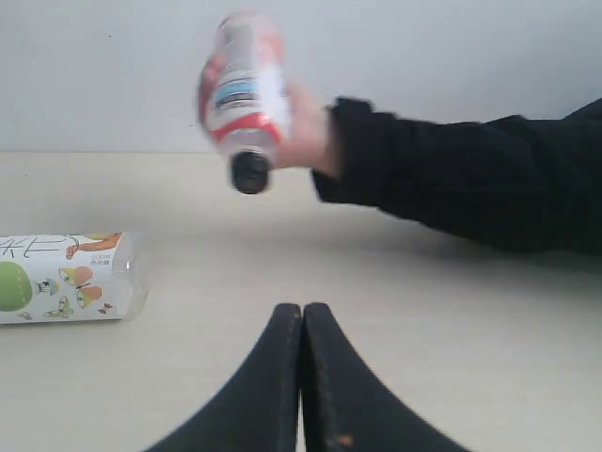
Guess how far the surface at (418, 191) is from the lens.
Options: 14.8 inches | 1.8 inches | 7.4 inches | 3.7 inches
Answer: 14.8 inches
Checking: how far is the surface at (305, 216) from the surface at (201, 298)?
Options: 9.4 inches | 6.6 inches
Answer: 6.6 inches
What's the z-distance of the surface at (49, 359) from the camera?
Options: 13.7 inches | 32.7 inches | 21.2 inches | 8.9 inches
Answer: 13.7 inches
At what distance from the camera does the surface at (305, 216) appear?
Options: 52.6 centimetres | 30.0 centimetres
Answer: 52.6 centimetres
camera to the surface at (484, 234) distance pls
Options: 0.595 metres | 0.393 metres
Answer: 0.393 metres
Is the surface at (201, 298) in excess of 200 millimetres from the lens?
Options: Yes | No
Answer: Yes
